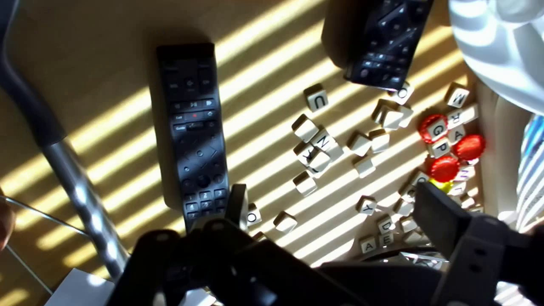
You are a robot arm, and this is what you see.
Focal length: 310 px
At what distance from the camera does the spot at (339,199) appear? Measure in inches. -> Roughly 14.0 in from the viewpoint.
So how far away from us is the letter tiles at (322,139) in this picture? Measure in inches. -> That's 12.3 in.
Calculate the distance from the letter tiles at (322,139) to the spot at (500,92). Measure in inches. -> 6.6 in
